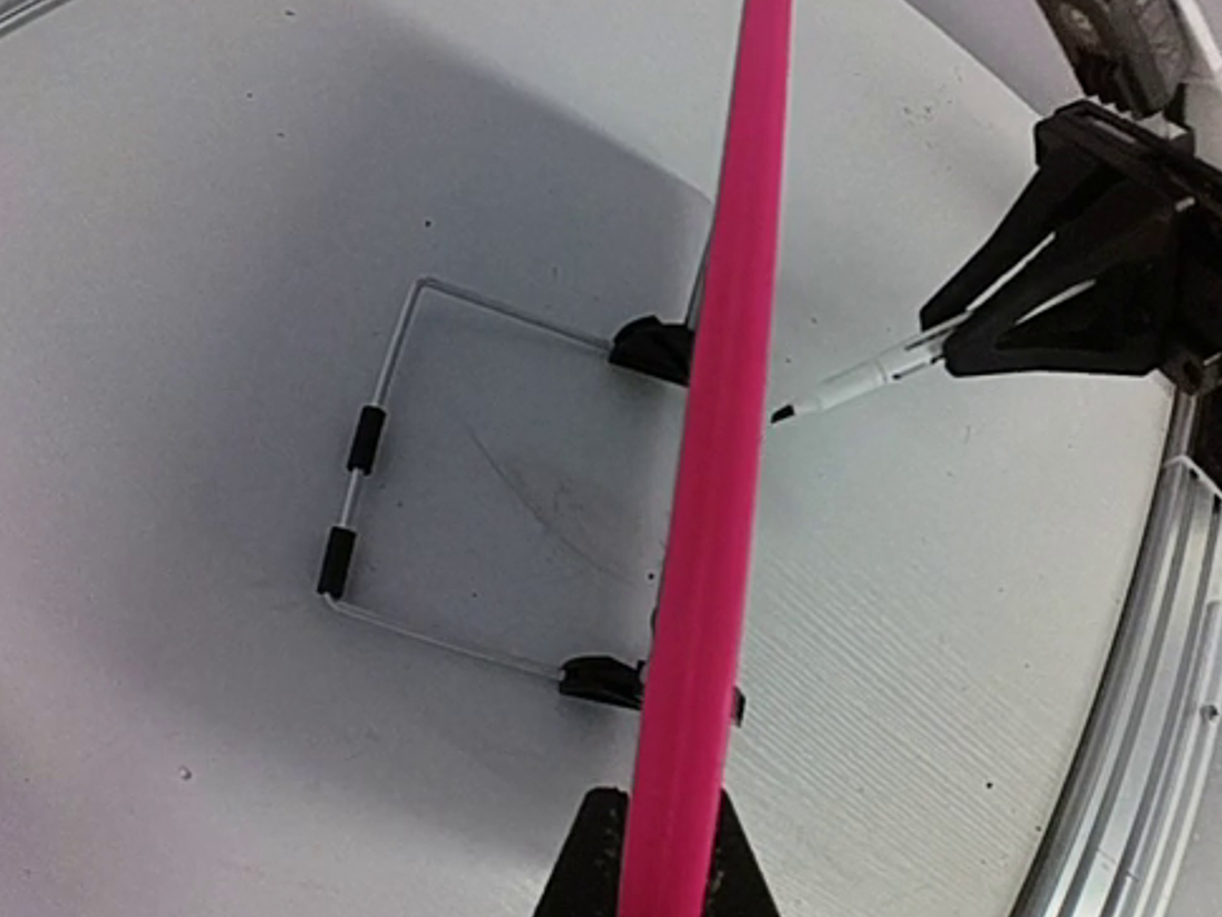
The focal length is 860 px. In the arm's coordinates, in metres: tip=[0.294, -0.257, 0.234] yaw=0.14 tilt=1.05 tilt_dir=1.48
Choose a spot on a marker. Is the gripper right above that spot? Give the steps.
Marker: at (913, 356)
Going straight down, the gripper lands at: (437, 836)
Offset right in the image ~ 0.104 m
Offset up in the image ~ 0.131 m
Image right, in the arm's axes = (cos(yaw), sin(yaw)) = (cos(0.14), sin(0.14)) = (0.990, 0.140)
Image up, in the arm's axes = (-sin(yaw), cos(yaw)) = (-0.140, 0.990)
Move = offset right * image right + offset up * image up = 0.104 * (0.990, 0.140) + 0.131 * (-0.140, 0.990) = (0.085, 0.144) m
New position = tip + move = (0.294, -0.257) + (0.085, 0.144) = (0.379, -0.113) m
Distance to move = sqrt(0.085**2 + 0.144**2) = 0.167 m
Lined up (within 0.02 m)? 0.167 >= 0.02, so no
